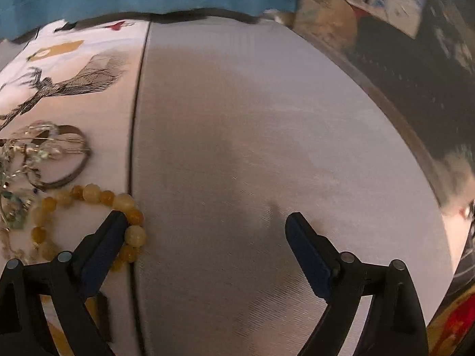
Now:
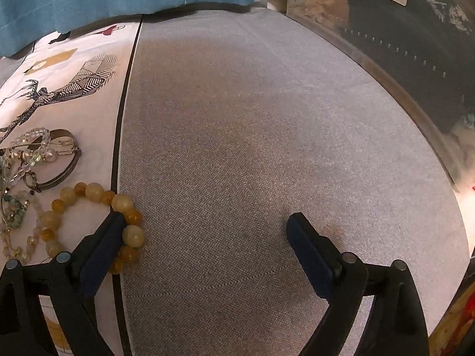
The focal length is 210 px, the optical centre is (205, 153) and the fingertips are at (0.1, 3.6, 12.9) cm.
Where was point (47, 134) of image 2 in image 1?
[55, 129]
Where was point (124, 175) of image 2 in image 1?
[137, 180]
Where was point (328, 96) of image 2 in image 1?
[332, 116]
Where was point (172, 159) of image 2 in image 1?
[179, 163]
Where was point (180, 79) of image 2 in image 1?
[192, 85]
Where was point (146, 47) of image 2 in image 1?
[158, 48]
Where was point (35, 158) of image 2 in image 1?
[41, 155]
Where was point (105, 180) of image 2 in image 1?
[118, 184]
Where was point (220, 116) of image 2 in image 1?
[230, 126]
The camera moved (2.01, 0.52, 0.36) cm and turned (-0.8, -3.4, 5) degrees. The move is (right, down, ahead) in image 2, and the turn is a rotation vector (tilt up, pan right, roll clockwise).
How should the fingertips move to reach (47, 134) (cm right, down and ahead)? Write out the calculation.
Match in image 1: (55, 129)
Lens distortion: too large to triangulate
Depth ≈ 15.0 cm
Right of the camera ≈ -14.3 cm
Down from the camera ≈ -1.8 cm
Offset = (right, down, depth) - fingertips = (-14.3, -1.8, 15.0) - (0.1, 3.6, 12.9) = (-14.4, -5.4, 2.1) cm
Between the fingers? no
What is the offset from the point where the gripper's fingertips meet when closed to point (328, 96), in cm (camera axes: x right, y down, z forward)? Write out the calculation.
Match in image 1: (332, 116)
Lens distortion: significant, but it mostly cancels in the depth
With the camera's turn undone = (332, 116) rotated by (0.8, 3.4, -5) degrees = (346, 100)
Parallax in x = 346 - 328 = 18 px
Pixels from centre = 346 - 205 = 141 px
Depth = (focal length · move right - pixels from centre · move ahead) / parallax = (210 · 2.01 - 141 · 0.36) / 18 = (422.1 - 50.76) / 18 = 371.34 / 18 = 20.6 cm
Right of the camera ≈ 14.2 cm
Down from the camera ≈ -6.6 cm
Offset = (right, down, depth) - fingertips = (14.2, -6.6, 20.6) - (0.1, 3.6, 12.9) = (14.1, -10.2, 7.7) cm
Between the fingers? no
